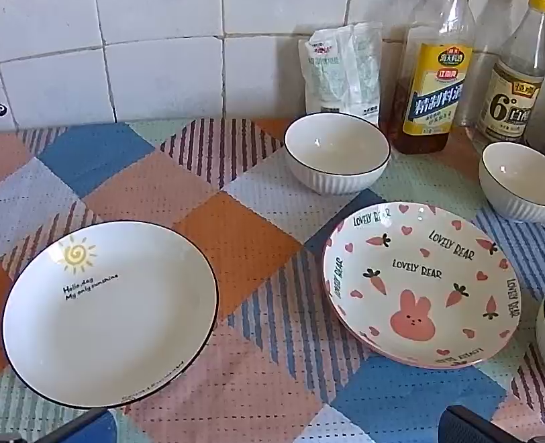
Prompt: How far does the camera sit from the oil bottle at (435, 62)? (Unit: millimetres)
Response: 544 millimetres

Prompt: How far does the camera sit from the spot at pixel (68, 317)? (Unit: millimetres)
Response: 437 millimetres

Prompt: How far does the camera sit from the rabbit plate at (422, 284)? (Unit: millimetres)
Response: 477 millimetres

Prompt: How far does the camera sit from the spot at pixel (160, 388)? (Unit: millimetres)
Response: 384 millimetres

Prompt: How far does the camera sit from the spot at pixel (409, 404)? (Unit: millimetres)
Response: 387 millimetres

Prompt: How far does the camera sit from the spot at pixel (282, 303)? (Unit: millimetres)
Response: 458 millimetres

